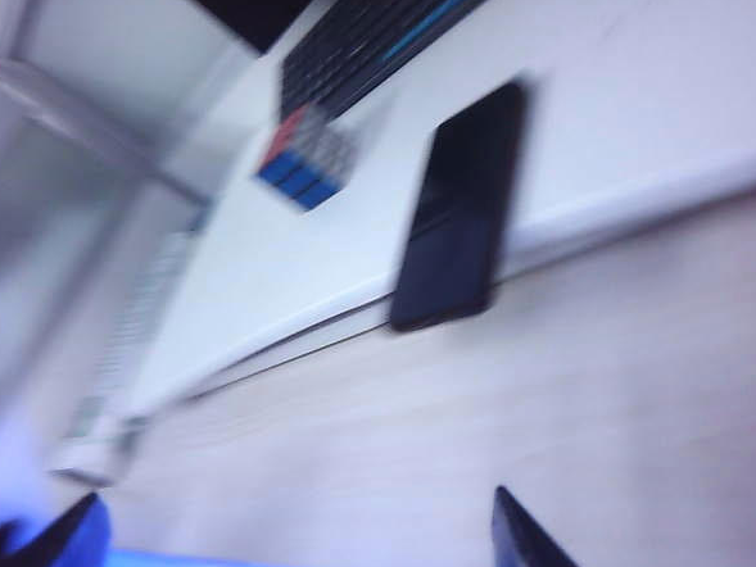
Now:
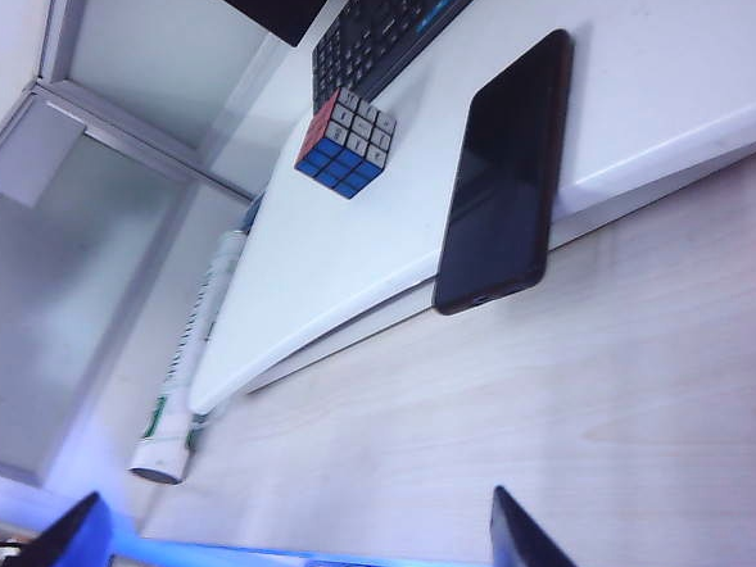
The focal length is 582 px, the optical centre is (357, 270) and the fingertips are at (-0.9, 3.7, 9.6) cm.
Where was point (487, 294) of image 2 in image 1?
[436, 318]
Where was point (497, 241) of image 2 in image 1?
[449, 268]
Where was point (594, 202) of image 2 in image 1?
[543, 241]
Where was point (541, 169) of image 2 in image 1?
[496, 204]
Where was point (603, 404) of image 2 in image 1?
[542, 429]
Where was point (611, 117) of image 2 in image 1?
[565, 162]
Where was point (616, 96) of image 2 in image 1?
[571, 143]
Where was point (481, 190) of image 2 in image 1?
[439, 213]
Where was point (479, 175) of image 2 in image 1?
[439, 198]
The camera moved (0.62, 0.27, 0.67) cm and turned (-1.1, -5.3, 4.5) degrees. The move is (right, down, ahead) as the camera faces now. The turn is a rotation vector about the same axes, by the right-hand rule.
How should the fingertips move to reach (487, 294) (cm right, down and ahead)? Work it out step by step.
In image 1: (436, 318)
Lens distortion: small
Corrected for the turn = (436, 318) rotated by (1.1, 5.3, -4.5) degrees = (495, 299)
Disparity in x = 495 − 487 = 8 px, too small to triangulate
Estimated depth ≈ 26.7 cm
Right of the camera = (x − centre x) × depth / focal length = (487 − 357) × 26.7 / 582 = 6.0 cm
Down from the camera = (y − centre y) × depth / focal length = (294 − 270) × 26.7 / 582 = 1.1 cm
From the fingertips = (right, down, depth) − fingertips = (6.0, 1.1, 26.7) − (-0.9, 3.7, 9.6) = (6.9, -2.6, 17.1) cm
Between the fingers? no
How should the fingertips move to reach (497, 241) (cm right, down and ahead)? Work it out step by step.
In image 1: (449, 268)
Lens distortion: small
Corrected for the turn = (449, 268) rotated by (1.1, 5.3, -4.5) degrees = (504, 247)
Disparity in x = 504 − 497 = 7 px, too small to triangulate
Estimated depth ≈ 27.7 cm
Right of the camera = (x − centre x) × depth / focal length = (497 − 357) × 27.7 / 582 = 6.7 cm
Down from the camera = (y − centre y) × depth / focal length = (241 − 270) × 27.7 / 582 = -1.4 cm
From the fingertips = (right, down, depth) − fingertips = (6.7, -1.4, 27.7) − (-0.9, 3.7, 9.6) = (7.6, -5.1, 18.1) cm
Between the fingers? no
